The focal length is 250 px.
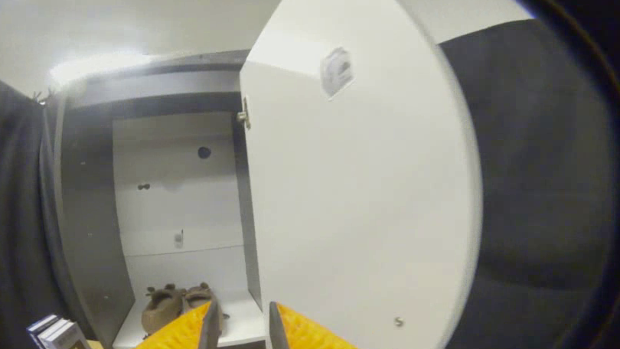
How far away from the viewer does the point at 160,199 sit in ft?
2.096

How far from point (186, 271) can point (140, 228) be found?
209 millimetres

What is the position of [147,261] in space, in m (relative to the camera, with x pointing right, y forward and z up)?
(-0.474, 0.585, -0.290)

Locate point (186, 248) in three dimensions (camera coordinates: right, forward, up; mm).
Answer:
(-365, 653, -251)

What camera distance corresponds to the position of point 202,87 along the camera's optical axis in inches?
24.86

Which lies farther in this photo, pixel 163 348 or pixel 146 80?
pixel 146 80

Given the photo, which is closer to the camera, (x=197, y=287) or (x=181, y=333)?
(x=181, y=333)

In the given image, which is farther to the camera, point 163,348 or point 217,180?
point 217,180

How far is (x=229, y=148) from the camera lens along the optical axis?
0.769m

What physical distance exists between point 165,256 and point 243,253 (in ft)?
0.811

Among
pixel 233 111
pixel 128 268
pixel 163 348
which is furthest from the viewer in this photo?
pixel 233 111

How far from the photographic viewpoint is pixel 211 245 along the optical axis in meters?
0.694

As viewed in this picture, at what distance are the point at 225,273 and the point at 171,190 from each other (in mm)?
348

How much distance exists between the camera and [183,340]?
7.1 cm

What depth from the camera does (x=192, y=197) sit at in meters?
0.688

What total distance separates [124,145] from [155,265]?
44.0 cm

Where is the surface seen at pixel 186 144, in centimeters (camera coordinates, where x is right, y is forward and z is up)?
(-37.4, 70.5, 11.7)

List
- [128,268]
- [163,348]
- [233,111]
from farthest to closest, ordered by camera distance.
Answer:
[233,111], [128,268], [163,348]

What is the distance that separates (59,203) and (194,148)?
44.8 cm

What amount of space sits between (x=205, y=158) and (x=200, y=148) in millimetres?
43

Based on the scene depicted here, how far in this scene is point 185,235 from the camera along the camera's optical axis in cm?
65.9

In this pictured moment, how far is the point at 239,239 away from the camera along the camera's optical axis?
2.430ft

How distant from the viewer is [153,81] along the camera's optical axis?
1.857ft
